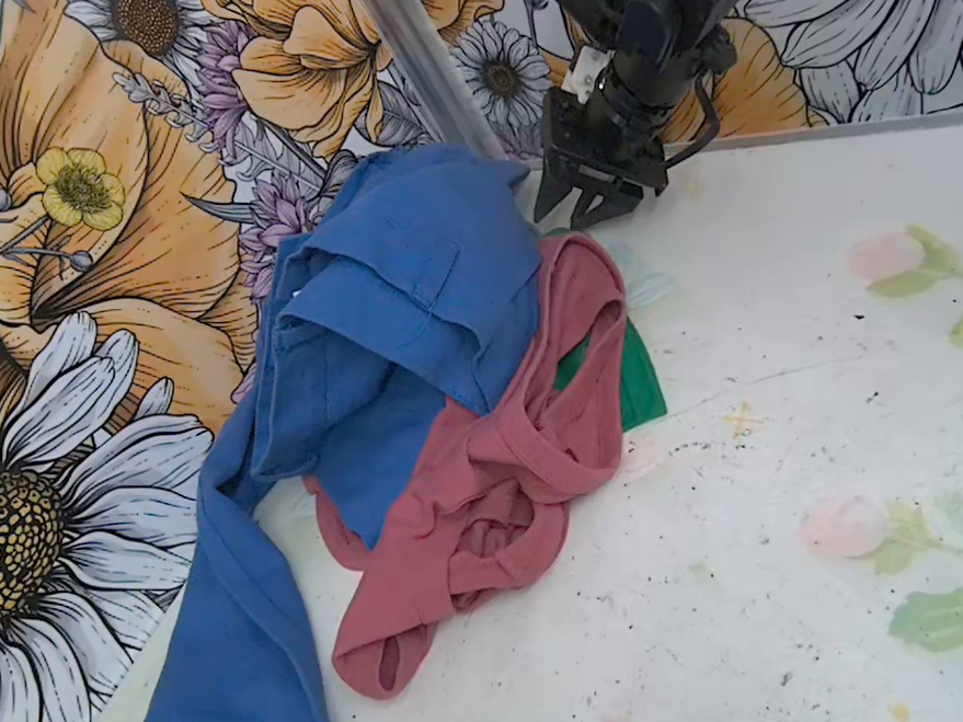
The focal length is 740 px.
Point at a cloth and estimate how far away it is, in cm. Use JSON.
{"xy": [474, 528], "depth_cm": 45.6}
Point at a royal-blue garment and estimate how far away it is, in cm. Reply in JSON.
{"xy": [401, 305], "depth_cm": 45.3}
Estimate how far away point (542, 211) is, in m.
0.619
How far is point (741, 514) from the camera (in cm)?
41.7
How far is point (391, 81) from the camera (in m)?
0.787
